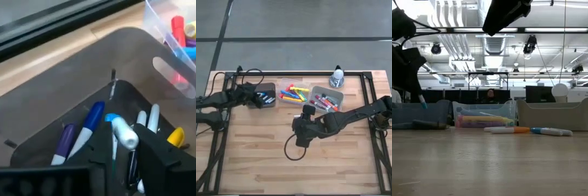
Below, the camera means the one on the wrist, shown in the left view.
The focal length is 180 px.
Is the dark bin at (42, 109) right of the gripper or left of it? Left, no doubt.
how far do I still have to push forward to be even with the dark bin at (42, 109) I'd say 7.8 centimeters.
